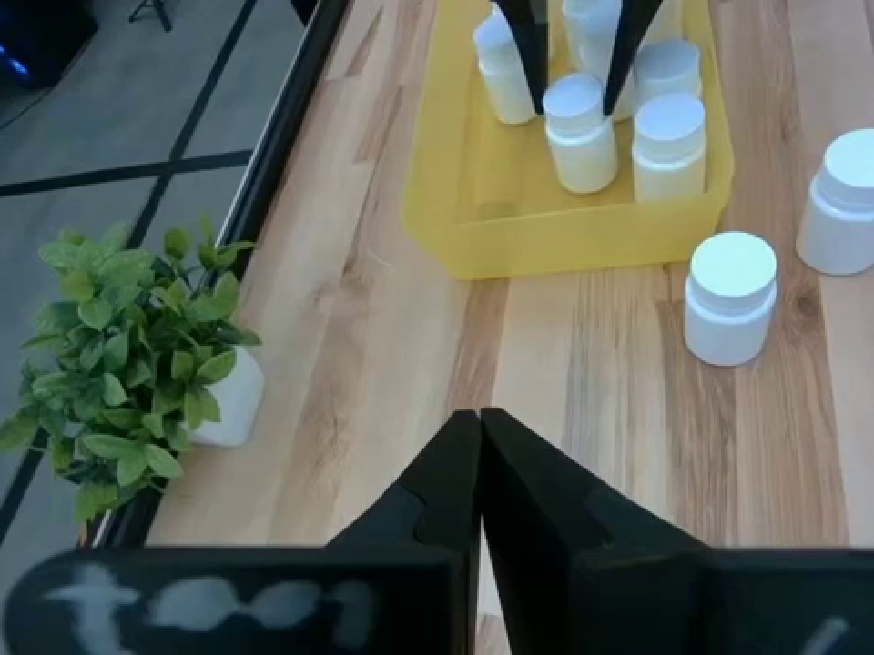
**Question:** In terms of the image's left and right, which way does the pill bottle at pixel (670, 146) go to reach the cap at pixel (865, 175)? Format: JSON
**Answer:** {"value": "right"}

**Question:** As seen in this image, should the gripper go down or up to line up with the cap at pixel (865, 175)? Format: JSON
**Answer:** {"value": "up"}

